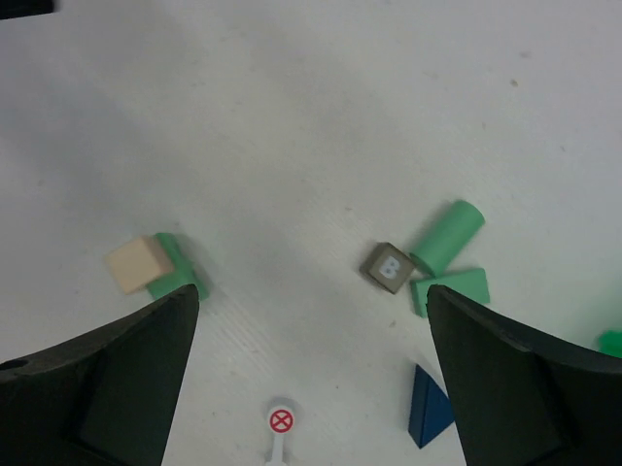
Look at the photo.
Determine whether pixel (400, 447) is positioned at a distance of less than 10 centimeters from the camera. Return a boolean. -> false
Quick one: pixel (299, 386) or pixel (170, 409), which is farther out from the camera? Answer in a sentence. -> Of pixel (170, 409) and pixel (299, 386), the one with the larger depth is pixel (299, 386).
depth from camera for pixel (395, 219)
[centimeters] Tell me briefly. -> Measured from the camera, pixel (395, 219) is 31.9 centimeters away.
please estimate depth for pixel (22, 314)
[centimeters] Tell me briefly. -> The distance between the lens and pixel (22, 314) is 29.8 centimeters.
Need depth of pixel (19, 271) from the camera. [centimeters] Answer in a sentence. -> As far as I can tell, pixel (19, 271) is 30.0 centimeters from the camera.
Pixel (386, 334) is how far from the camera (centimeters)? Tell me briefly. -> Pixel (386, 334) lies at roughly 31.4 centimeters from the camera.
